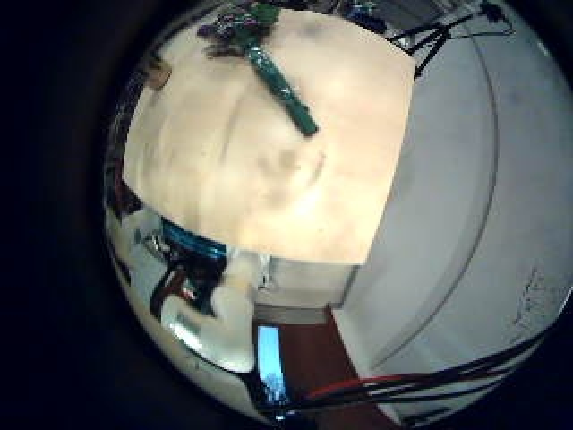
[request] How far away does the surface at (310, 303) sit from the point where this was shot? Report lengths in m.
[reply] 1.269 m.
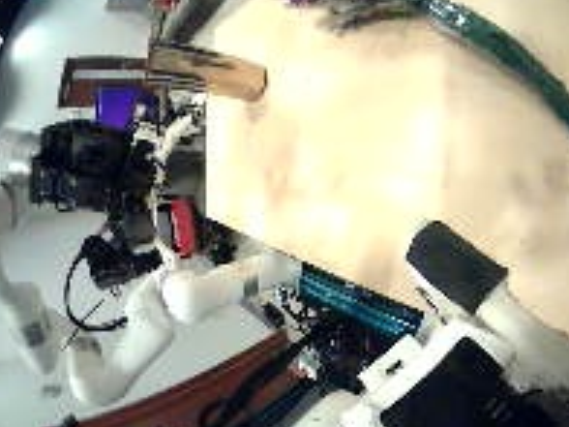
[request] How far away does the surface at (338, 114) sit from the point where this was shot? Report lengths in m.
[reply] 0.386 m.
